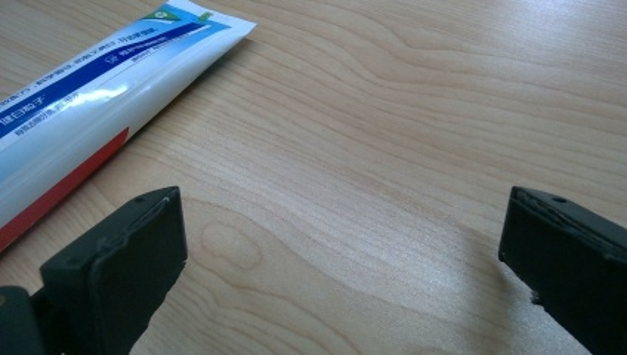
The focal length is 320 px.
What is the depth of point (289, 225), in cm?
11.5
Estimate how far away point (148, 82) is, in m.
0.132
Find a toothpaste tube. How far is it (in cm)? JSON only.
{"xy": [73, 116], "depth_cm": 11.7}
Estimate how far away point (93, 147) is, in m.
0.122
